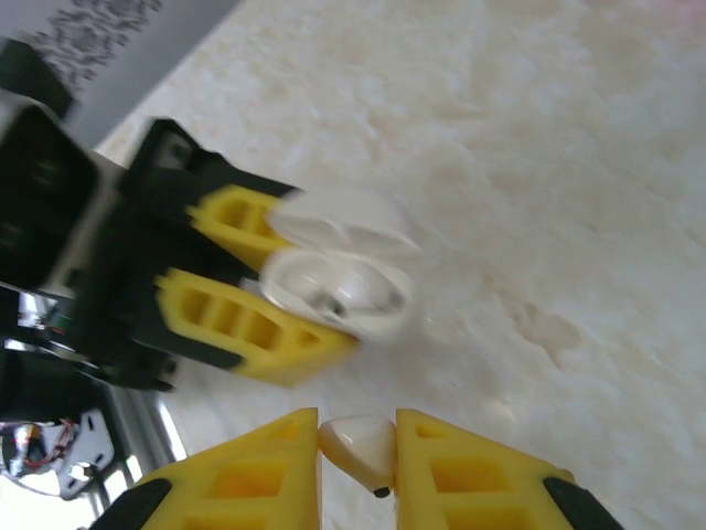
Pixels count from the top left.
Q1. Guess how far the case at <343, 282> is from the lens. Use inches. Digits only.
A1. 4.9

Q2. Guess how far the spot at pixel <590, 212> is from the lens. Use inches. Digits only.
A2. 11.5

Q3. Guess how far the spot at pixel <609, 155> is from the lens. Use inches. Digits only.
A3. 11.8

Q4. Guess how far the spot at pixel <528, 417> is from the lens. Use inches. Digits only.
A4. 10.6

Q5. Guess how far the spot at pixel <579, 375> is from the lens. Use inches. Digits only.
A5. 10.4

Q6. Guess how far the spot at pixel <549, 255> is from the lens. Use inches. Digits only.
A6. 11.6

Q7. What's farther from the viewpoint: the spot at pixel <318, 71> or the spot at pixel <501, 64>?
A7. spot at pixel <318, 71>

